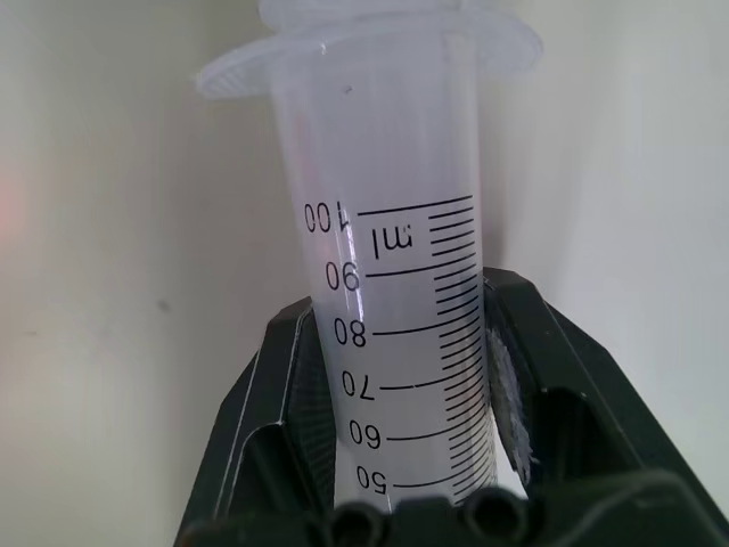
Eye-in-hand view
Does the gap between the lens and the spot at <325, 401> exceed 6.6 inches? no
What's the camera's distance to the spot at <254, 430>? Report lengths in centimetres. 6.1 centimetres
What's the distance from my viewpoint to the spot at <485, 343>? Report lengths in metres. 0.081 metres
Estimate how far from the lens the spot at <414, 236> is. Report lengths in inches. 2.8 inches
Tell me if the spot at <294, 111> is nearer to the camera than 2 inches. no
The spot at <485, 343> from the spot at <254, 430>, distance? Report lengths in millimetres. 43 millimetres
